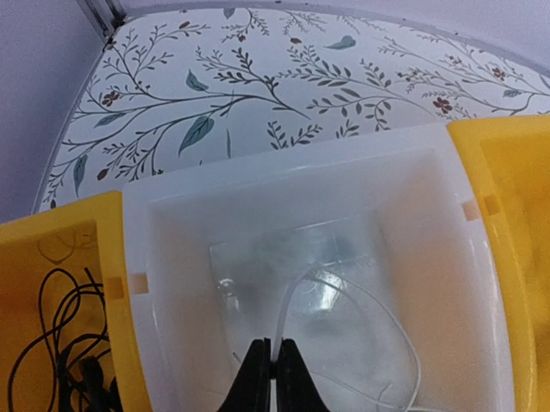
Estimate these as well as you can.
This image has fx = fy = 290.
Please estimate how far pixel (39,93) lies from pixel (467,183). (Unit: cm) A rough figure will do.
Close to 34 cm.

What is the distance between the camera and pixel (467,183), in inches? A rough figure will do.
Approximately 3 in.

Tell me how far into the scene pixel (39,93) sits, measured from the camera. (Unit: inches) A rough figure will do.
It's 8 in away.

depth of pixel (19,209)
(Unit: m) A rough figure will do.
Somewhere near 0.21 m.

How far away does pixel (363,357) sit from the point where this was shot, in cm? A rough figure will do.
It's 14 cm away.

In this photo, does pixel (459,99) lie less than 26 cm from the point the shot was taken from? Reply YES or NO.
YES

